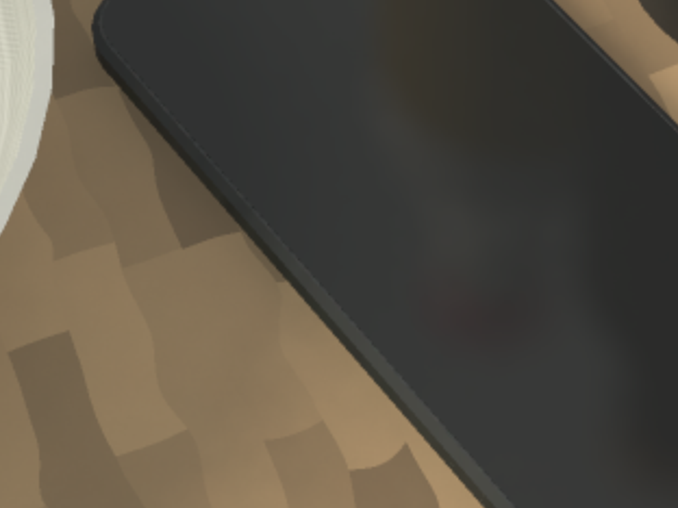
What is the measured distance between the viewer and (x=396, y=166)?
1.515 ft

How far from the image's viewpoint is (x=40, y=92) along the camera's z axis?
432mm

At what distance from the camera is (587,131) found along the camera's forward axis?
1.525ft

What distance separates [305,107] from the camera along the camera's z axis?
1.534 feet

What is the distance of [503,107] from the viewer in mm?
467

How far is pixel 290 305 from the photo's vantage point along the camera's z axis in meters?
0.458

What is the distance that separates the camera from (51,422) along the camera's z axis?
44.8 centimetres
